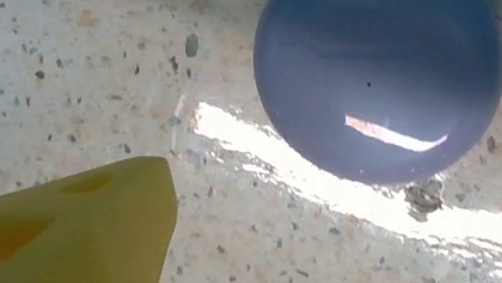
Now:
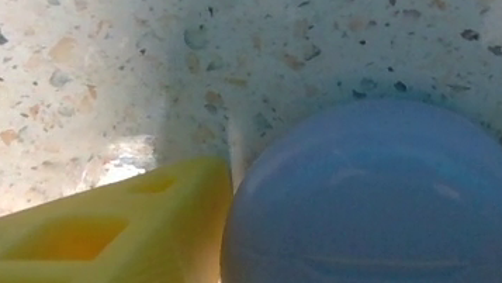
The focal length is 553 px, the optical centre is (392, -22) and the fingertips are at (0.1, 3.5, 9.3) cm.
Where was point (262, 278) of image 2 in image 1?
[281, 64]
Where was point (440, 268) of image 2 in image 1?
[411, 52]
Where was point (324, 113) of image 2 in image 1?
out of view
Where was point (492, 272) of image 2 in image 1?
[451, 55]
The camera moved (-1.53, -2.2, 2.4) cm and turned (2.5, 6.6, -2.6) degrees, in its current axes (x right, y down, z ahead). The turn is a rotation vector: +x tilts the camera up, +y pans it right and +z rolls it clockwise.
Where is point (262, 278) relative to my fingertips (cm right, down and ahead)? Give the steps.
Match in image 1: (281, 64)
Lens distortion: small
Without the rotation = (281, 64) rotated by (-2.5, -6.6, 2.6) degrees = (207, 85)
Disparity in y = 85 - 278 = -193 px
Pixels from centre = 85 - (-22) = 107 px
Depth = (focal length · move down - pixels from centre · move ahead) / disparity = (553 · (-2.2) - 107 · 2.4) / (-193) = (-1216.6 - 256.8) / (-193) = -1473.4 / (-193) = 7.6 cm
Right of the camera = (x - centre x) · depth / focal length = (262 - 392) · 7.6 / 553 = -1.8 cm
Down from the camera = (y - centre y) · depth / focal length = (278 - (-22)) · 7.6 / 553 = 4.1 cm
Offset = (right, down, depth) - fingertips = (-1.8, 4.1, 7.6) - (0.1, 3.5, 9.3) = (-1.9, 0.6, -1.7) cm
Between the fingers? yes
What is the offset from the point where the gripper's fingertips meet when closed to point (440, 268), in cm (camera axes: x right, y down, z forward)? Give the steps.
Match in image 1: (411, 52)
Lens distortion: small
Without the rotation = (411, 52) rotated by (-2.5, -6.6, 2.6) degrees = (343, 76)
Disparity in y = 76 - 268 = -192 px
Pixels from centre = 76 - (-22) = 98 px
Depth = (focal length · move down - pixels from centre · move ahead) / disparity = (553 · (-2.2) - 98 · 2.4) / (-192) = (-1216.6 - 235.2) / (-192) = -1451.8 / (-192) = 7.6 cm
Right of the camera = (x - centre x) · depth / focal length = (440 - 392) · 7.6 / 553 = 0.7 cm
Down from the camera = (y - centre y) · depth / focal length = (268 - (-22)) · 7.6 / 553 = 4.0 cm
Offset = (right, down, depth) - fingertips = (0.7, 4.0, 7.6) - (0.1, 3.5, 9.3) = (0.6, 0.5, -1.7) cm
Between the fingers? yes
